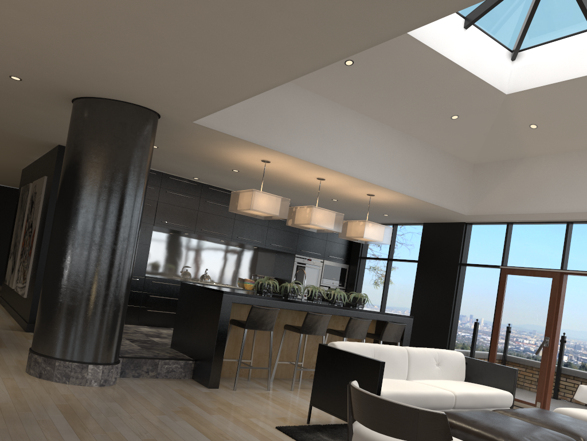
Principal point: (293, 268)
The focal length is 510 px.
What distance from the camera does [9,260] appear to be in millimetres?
9652

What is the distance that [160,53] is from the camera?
11.9 feet

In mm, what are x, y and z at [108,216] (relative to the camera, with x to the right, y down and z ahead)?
(-1773, -505, 4837)

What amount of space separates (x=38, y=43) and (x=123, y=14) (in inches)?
43.2

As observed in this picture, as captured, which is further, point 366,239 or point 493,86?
point 366,239

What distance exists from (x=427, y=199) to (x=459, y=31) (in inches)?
95.9

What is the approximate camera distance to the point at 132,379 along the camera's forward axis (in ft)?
17.6

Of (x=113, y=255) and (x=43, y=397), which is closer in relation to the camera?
(x=43, y=397)

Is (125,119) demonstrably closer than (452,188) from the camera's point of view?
Yes

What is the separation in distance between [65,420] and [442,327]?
252 inches

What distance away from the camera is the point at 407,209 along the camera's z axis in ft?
26.7

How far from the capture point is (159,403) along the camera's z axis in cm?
459

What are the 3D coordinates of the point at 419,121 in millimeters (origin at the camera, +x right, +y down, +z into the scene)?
(1668, -1954, 6709)

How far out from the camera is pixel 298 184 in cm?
749

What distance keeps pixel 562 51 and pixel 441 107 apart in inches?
55.8

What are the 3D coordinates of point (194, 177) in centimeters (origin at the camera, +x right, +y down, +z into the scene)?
(-161, -149, 824)

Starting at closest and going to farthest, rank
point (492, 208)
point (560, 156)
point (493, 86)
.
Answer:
1. point (493, 86)
2. point (560, 156)
3. point (492, 208)

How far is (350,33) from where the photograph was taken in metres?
2.94

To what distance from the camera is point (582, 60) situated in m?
5.42

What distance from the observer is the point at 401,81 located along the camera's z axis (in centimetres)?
587

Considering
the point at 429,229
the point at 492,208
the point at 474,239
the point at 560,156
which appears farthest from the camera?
the point at 429,229

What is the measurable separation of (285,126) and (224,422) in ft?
11.0

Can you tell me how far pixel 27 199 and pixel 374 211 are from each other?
238 inches
